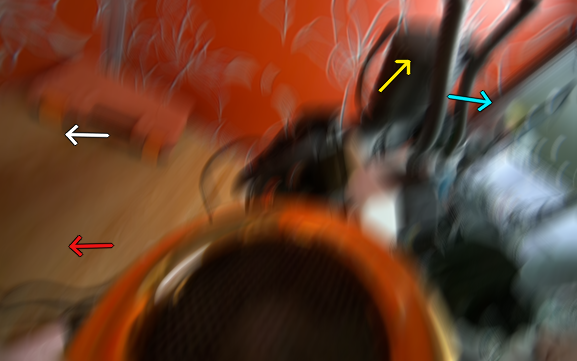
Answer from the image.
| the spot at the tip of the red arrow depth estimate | 13.3 inches |
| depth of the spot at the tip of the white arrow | 17.3 inches |
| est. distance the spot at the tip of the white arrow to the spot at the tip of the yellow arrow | 25.5 inches |
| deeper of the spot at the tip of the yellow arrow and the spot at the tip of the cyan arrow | the spot at the tip of the cyan arrow |
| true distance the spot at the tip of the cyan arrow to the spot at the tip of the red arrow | 40.5 inches |
